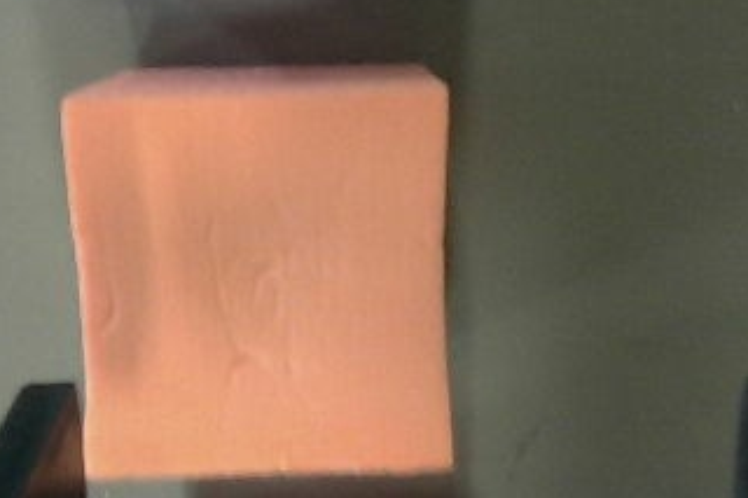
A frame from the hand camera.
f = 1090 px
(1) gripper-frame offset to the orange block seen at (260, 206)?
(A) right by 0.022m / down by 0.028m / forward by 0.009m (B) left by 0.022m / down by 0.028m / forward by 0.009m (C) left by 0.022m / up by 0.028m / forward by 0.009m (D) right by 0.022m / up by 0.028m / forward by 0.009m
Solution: C
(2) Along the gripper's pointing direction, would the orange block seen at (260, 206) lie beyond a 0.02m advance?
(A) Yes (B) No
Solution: B
